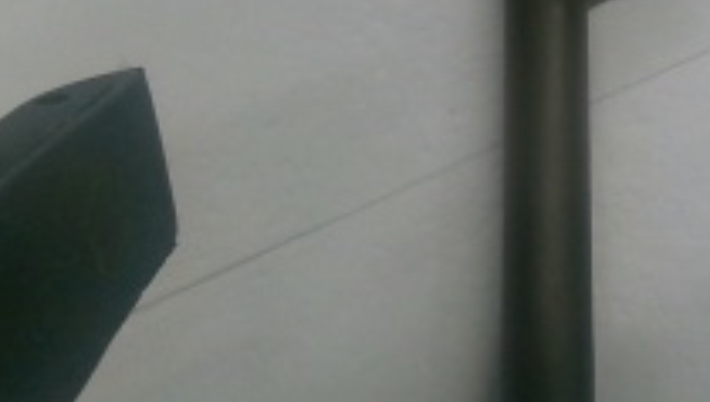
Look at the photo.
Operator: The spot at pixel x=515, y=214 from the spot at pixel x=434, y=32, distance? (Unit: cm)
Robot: 4.7 cm.
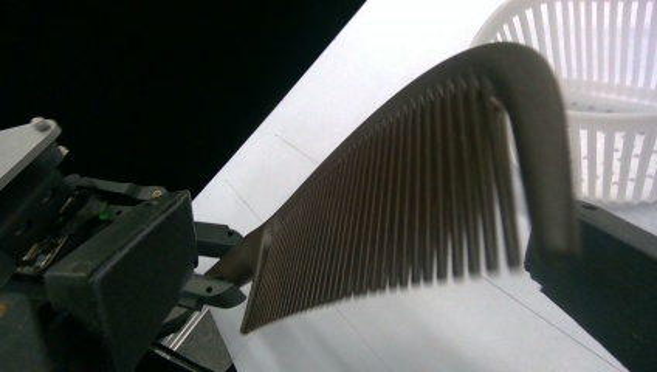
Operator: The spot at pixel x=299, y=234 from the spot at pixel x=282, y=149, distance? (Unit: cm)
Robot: 35.7 cm.
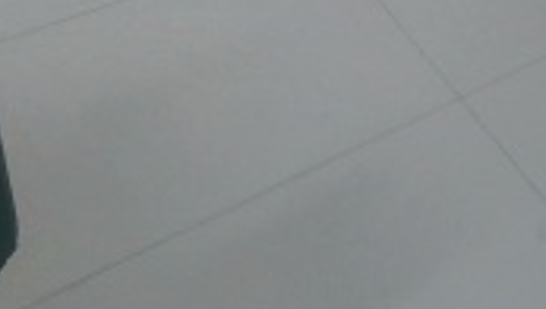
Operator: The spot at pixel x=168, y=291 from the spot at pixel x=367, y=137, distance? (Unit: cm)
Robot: 8.5 cm.
